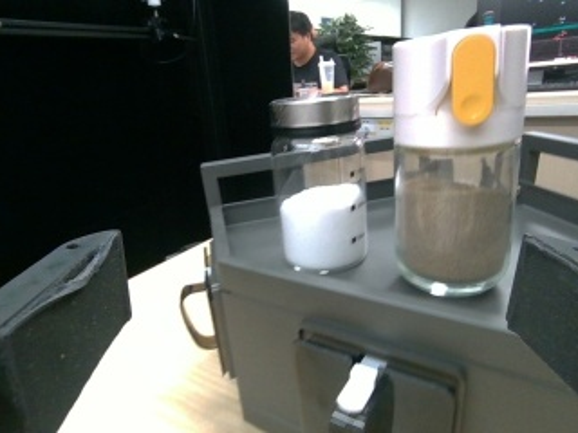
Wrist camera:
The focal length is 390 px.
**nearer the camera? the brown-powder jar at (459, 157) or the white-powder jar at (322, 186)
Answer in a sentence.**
The brown-powder jar is closer.

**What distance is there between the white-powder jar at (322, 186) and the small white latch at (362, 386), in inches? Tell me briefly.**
Estimated: 4.3 inches.

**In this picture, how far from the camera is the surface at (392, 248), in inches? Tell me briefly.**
10.6 inches from the camera.

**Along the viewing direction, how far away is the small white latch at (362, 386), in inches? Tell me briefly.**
6.9 inches or so.

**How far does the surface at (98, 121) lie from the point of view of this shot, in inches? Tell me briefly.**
Looks like 49.7 inches.

